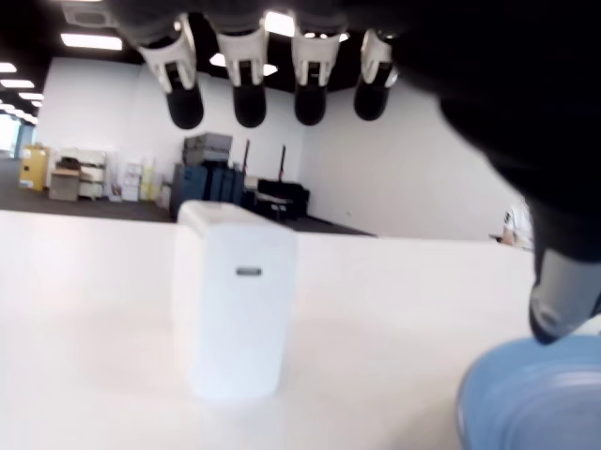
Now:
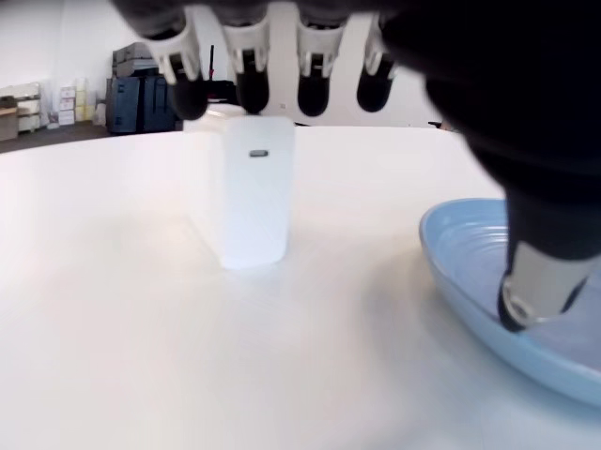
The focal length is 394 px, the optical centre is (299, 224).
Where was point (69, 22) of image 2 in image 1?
[141, 95]
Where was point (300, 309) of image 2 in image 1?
out of view
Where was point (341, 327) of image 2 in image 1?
out of view
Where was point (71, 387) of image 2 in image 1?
out of view
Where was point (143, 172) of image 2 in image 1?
[158, 264]
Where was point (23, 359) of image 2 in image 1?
out of view
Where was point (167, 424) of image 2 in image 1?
out of view
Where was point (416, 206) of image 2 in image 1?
[457, 338]
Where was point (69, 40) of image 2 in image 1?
[140, 115]
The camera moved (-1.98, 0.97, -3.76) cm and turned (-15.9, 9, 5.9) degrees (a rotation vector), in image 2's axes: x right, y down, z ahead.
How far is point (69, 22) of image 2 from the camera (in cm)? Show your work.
Same point in image 1: (141, 95)
Lens distortion: too large to triangulate
Estimated depth: about 418.4 cm
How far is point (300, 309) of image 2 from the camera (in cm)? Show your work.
Same point in image 1: out of view, so can't triangulate
Estimated depth: about 13.0 cm
